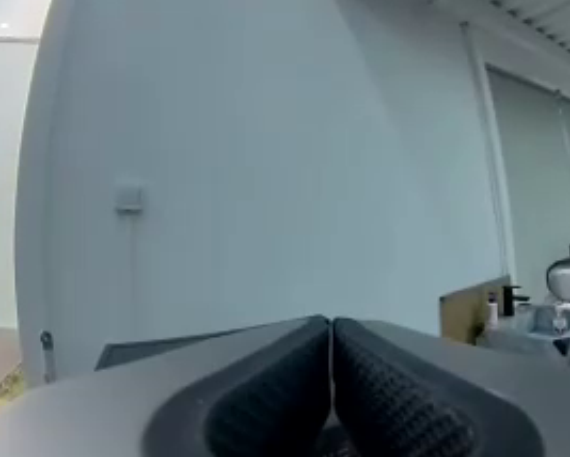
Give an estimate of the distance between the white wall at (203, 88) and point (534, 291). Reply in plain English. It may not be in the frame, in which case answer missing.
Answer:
8.9 ft or so.
